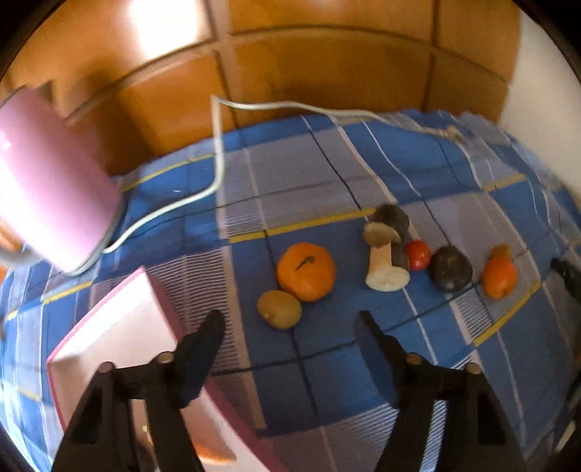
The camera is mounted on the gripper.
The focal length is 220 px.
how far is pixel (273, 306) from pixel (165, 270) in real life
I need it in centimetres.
11.3 cm
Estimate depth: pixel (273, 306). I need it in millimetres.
141 mm
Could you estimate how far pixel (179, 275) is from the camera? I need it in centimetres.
17.9 cm
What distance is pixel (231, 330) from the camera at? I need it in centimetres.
15.2 cm
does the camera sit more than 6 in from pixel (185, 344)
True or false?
false
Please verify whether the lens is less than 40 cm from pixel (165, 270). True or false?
true
